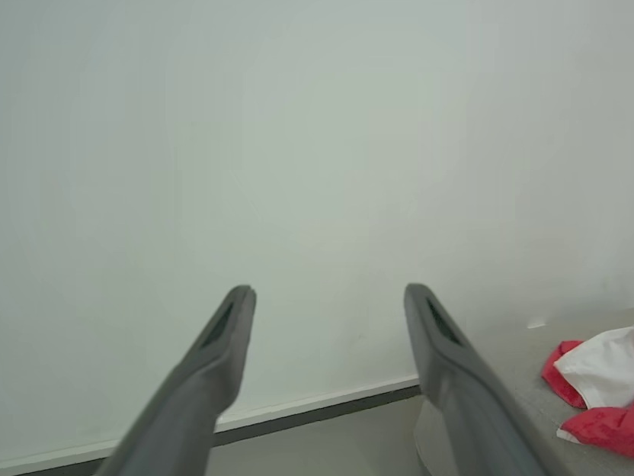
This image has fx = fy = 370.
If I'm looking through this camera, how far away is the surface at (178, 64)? 495 mm
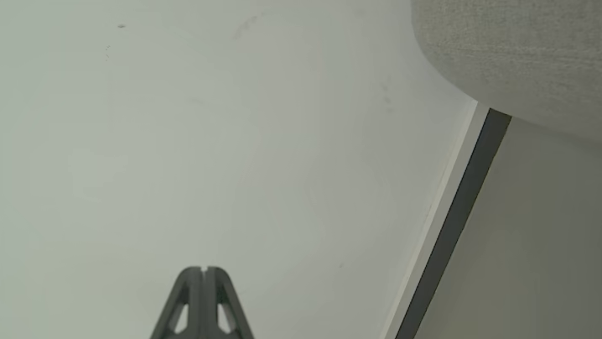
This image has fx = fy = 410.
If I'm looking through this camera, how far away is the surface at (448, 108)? 706 mm
